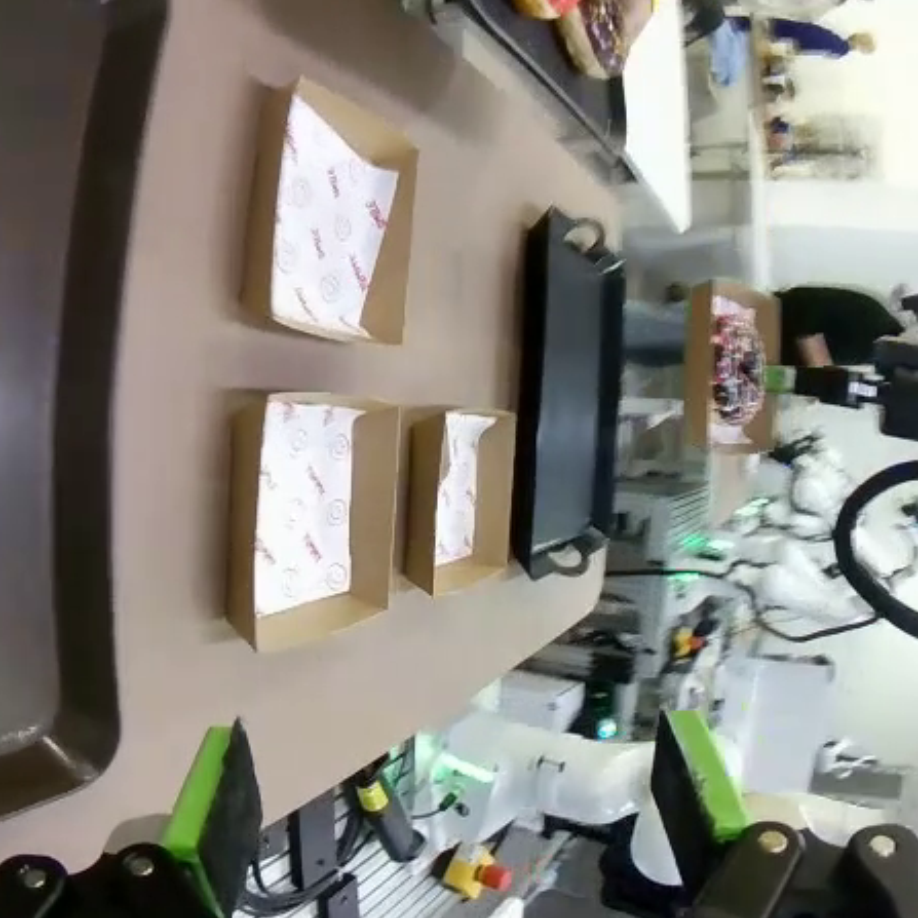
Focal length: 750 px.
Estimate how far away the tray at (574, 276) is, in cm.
87.2
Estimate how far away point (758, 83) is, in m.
3.637
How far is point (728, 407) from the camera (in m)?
0.606
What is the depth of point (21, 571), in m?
0.284
